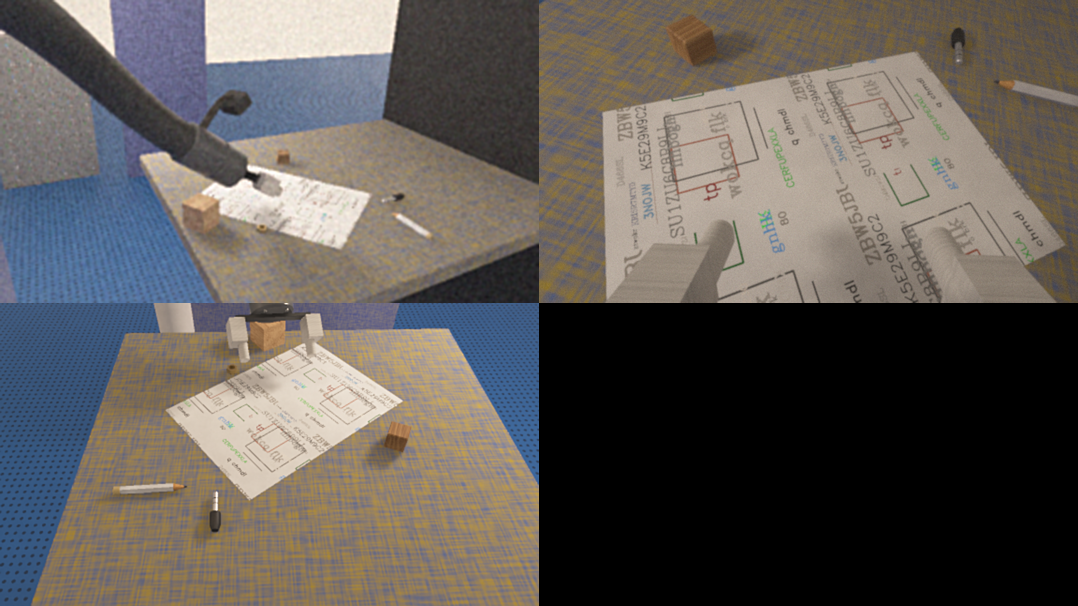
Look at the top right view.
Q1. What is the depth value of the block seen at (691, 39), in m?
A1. 0.23 m

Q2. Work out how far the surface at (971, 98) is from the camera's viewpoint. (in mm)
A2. 263 mm

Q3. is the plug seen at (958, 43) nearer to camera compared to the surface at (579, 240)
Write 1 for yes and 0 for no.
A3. 0

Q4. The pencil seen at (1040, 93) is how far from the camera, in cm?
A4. 26 cm

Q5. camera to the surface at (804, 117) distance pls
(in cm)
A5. 23 cm

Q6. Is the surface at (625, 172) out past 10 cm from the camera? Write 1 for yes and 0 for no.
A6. 1

